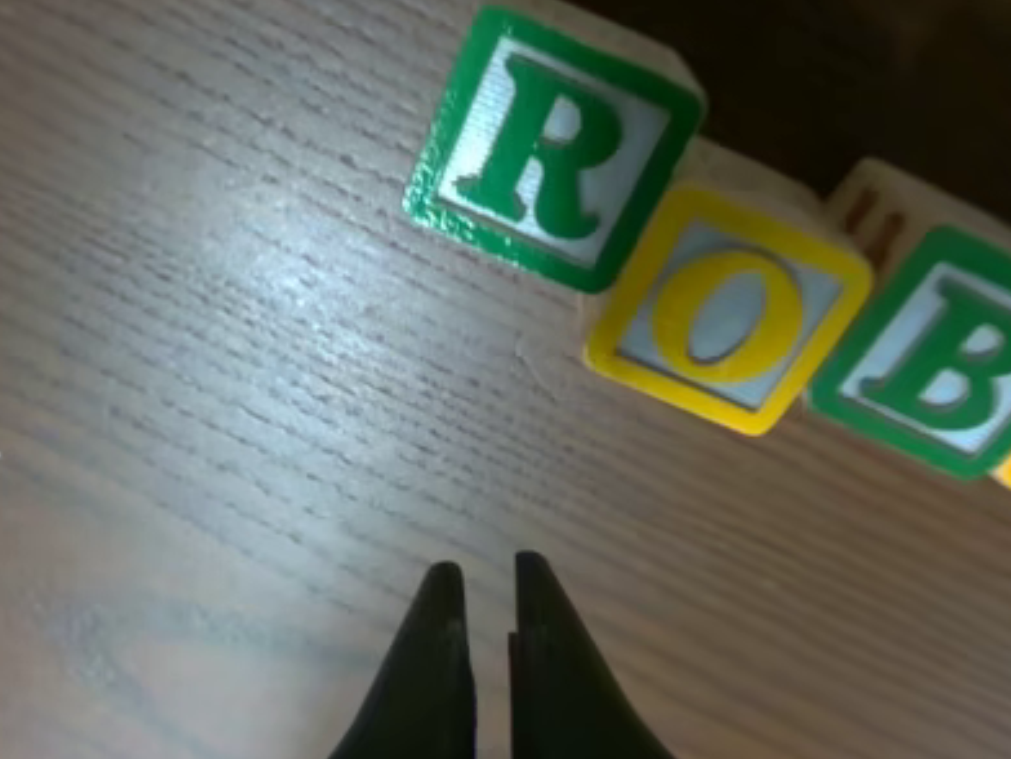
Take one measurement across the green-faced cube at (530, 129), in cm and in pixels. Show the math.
Real span ≈ 2.9 cm
Edges: (448, 94), (663, 186)
Apparent span = √((663 − 448)² + (186 − 94)²) = 234 px
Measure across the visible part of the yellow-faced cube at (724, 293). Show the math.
Real span ≈ 2.9 cm
Edges: (640, 246), (826, 351)
Apparent span = √((826 − 640)² + (351 − 246)²) = 214 px
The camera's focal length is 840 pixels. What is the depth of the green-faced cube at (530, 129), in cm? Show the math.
Depth = focal length × real span ÷ apparent span = 840 × 2.9 ÷ 234 = 10.4 cm
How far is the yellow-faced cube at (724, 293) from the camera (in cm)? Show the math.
Depth = focal length × real span ÷ apparent span = 840 × 2.9 ÷ 214 = 11.4 cm
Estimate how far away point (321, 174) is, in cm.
14.0
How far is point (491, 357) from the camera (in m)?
0.152
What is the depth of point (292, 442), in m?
0.166
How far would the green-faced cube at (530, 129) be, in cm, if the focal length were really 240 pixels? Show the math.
Depth = focal length × real span ÷ apparent span = 240 × 2.9 ÷ 234 = 3.0 cm
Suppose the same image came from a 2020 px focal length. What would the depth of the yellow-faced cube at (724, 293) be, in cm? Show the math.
Depth = focal length × real span ÷ apparent span = 2020 × 2.9 ÷ 214 = 27.4 cm
